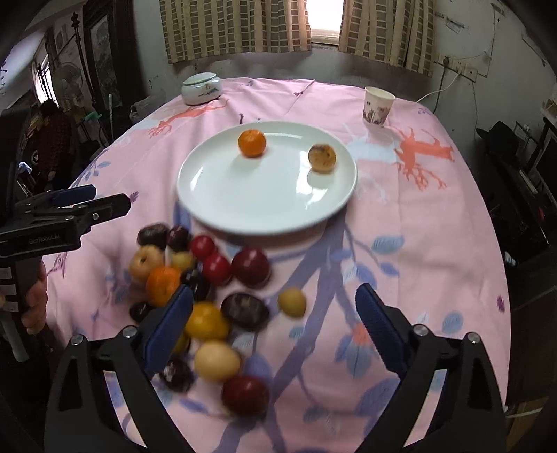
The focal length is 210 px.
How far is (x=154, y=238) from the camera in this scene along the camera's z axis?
225mm

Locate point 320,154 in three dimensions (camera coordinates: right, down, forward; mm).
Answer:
(64, -106, 294)

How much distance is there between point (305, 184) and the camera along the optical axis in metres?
0.29

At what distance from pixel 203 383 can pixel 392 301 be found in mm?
202

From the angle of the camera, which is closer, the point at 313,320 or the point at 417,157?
the point at 313,320

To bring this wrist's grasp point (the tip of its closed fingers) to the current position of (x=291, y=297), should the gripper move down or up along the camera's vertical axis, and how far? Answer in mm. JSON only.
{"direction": "down", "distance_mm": 26}

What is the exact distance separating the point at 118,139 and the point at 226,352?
0.64m

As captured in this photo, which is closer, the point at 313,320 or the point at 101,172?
the point at 313,320

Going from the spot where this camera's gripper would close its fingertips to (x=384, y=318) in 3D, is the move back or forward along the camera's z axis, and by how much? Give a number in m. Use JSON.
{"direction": "back", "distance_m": 0.049}

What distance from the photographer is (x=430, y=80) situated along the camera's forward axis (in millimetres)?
682

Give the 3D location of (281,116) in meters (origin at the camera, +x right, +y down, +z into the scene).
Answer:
(0.013, -0.261, 0.453)

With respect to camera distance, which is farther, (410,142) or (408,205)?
(410,142)

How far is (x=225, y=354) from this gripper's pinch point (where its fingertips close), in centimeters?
8.1

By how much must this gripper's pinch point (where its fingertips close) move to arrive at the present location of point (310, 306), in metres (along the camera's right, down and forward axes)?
(0.033, 0.040, 0.070)

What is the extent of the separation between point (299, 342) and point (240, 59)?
1375 millimetres

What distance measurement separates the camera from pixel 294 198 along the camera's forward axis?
0.28 meters

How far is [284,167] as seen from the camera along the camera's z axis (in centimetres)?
31.9

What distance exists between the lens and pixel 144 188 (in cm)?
32.2

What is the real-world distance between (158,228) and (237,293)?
0.13 m

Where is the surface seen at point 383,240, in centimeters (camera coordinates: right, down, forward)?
(12.9, 1.5, 23.3)

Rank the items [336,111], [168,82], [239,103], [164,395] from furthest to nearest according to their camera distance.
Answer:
1. [168,82]
2. [239,103]
3. [336,111]
4. [164,395]

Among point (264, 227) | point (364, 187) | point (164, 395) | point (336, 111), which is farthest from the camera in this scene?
point (336, 111)

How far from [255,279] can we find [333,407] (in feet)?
0.47

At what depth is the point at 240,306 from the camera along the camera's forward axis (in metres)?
0.17

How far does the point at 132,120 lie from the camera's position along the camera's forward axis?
3.447 feet

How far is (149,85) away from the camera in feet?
3.97

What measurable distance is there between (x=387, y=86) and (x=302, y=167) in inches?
39.49
